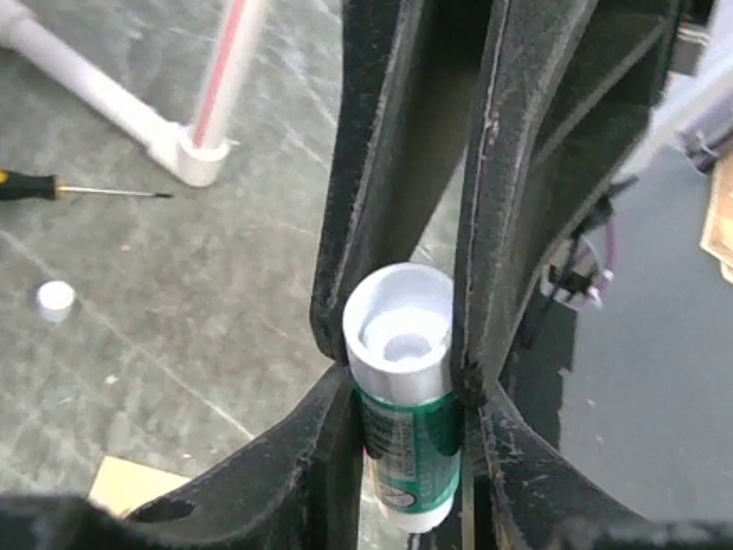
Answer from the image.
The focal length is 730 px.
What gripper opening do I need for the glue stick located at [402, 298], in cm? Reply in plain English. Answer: A grasp on the glue stick located at [402, 298] requires a jaw opening of about 1.5 cm.
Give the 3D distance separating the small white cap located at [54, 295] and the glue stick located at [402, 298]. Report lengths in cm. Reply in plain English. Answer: Straight-line distance, the small white cap located at [54, 295] to the glue stick located at [402, 298]: 41.4 cm.
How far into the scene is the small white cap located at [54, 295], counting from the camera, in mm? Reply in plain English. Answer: The distance between the lens and the small white cap located at [54, 295] is 454 mm.
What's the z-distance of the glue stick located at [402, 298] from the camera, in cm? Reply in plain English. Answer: Along the camera's viewing axis, the glue stick located at [402, 298] is 11.6 cm out.
